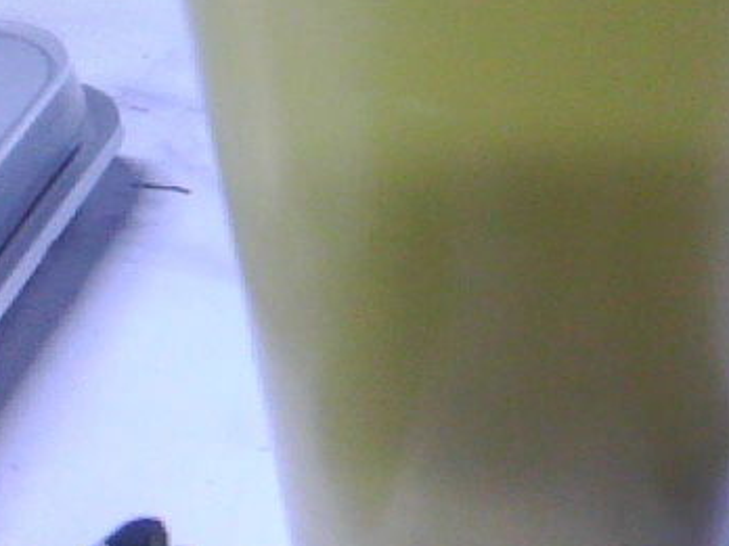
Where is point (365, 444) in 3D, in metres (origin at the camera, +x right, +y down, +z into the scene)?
(0.000, 0.017, 0.101)

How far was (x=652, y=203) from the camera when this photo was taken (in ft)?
0.270

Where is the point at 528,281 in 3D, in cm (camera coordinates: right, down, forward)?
(1.4, 0.1, 8.4)

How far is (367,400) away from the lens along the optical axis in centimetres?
9.6

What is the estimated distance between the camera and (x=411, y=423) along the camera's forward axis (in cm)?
9.6

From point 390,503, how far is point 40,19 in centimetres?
27.6

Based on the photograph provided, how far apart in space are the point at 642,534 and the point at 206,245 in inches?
6.30

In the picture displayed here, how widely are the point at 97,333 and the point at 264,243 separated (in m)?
0.149

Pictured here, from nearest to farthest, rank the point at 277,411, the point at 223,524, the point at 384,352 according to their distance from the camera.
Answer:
the point at 384,352 < the point at 277,411 < the point at 223,524

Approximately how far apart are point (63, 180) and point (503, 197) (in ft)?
0.587

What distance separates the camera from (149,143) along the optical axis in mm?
287

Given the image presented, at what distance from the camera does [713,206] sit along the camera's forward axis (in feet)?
0.280

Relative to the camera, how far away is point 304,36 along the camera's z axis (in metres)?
0.072

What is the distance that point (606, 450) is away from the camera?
0.331 feet

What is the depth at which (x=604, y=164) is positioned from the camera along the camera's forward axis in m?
0.078

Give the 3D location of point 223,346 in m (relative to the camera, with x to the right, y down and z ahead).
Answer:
(-0.030, 0.016, 0.227)

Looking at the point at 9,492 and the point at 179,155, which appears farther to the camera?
the point at 179,155

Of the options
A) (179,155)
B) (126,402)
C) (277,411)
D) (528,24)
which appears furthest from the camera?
(179,155)

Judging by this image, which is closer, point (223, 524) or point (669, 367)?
point (669, 367)

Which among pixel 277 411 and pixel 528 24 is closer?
pixel 528 24

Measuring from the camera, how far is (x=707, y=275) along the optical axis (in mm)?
91

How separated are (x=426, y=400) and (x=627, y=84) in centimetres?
3.5
